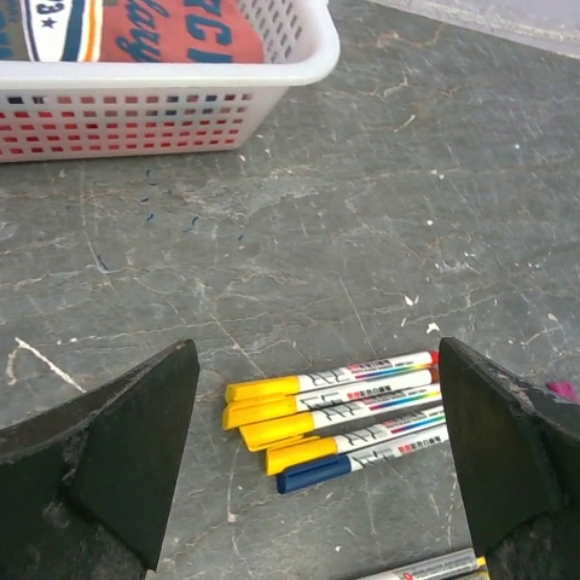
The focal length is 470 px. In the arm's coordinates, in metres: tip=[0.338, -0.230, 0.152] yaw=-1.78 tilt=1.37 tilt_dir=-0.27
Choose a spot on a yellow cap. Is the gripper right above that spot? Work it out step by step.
Yellow cap: at (288, 386)
Spot straight below the gripper: (247, 429)
Error right in the picture ≈ 0.022 m
Error up in the picture ≈ 0.026 m
Picture right, in the arm's axes = (cos(yaw), sin(yaw)) = (cos(-1.78), sin(-1.78)) = (-0.208, -0.978)
Picture up, in the arm's axes = (-sin(yaw), cos(yaw)) = (0.978, -0.208)
Move = error right × picture right + error up × picture up = 0.022 × (-0.208, -0.978) + 0.026 × (0.978, -0.208) = (0.021, -0.027) m
New position = tip + move = (0.338, -0.230) + (0.021, -0.027) = (0.359, -0.257) m
Distance to move = √(0.021² + (-0.027)²) = 0.034 m
Lined up (within 0.02 m)? 0.034 ≥ 0.02, so no
